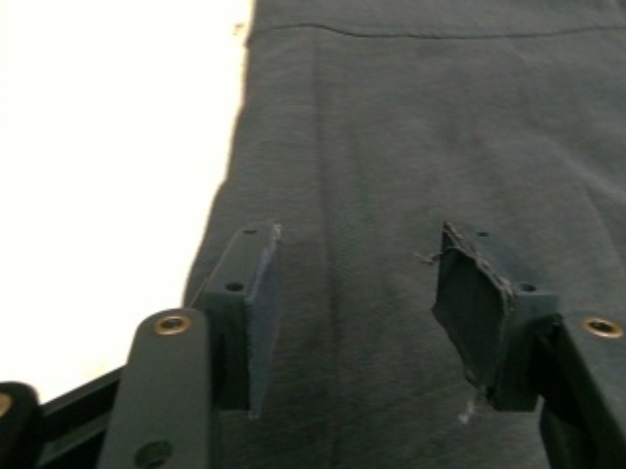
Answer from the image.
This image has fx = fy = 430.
<question>Looking at this photo, what's the depth of the surface at (625, 157) (inches)?</question>
<answer>7 inches</answer>
<question>Looking at this photo, what's the depth of the surface at (499, 155) (inches)?</question>
<answer>7 inches</answer>
<question>Looking at this photo, what's the depth of the surface at (71, 157) (inches)?</question>
<answer>7 inches</answer>
